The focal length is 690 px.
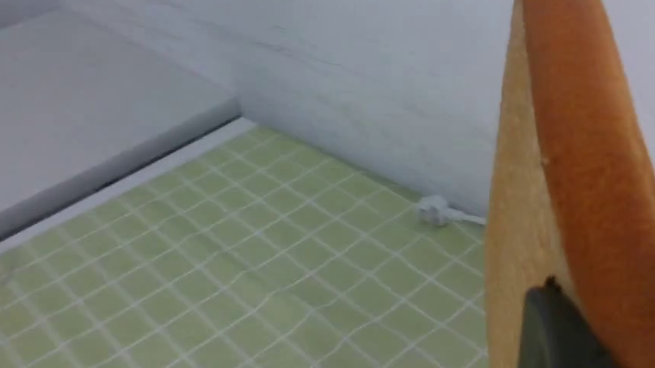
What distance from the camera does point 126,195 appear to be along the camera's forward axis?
89.9 centimetres

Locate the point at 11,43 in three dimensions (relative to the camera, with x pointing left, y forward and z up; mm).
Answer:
(595, 1317, 266)

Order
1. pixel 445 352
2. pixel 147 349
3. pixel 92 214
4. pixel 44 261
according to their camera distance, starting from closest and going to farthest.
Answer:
pixel 445 352 → pixel 147 349 → pixel 44 261 → pixel 92 214

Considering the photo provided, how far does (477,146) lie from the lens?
28.03 inches

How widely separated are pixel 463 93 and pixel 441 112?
43 millimetres

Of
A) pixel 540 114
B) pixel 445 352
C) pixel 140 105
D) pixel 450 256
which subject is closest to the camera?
pixel 540 114

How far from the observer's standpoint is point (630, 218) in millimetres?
107

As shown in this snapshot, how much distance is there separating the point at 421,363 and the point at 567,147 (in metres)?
0.527

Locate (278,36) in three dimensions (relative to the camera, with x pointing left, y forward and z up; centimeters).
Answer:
(6.2, 88.1, 18.8)

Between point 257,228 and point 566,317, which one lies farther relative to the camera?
point 257,228

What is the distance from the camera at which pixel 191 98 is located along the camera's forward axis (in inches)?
41.72

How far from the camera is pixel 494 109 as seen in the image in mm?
668

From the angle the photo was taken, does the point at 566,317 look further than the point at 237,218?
No

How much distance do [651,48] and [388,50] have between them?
28.7 cm

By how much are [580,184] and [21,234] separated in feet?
2.813

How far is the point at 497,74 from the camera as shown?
2.106ft

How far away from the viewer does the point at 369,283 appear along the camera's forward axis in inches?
27.95

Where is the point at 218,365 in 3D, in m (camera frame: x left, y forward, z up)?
(0.101, 0.648, -0.168)

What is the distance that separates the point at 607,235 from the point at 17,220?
88.4cm

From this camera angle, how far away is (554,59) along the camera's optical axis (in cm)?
13.6

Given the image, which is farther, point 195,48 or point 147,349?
point 195,48

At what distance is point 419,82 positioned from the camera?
72.7 centimetres

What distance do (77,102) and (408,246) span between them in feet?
2.037
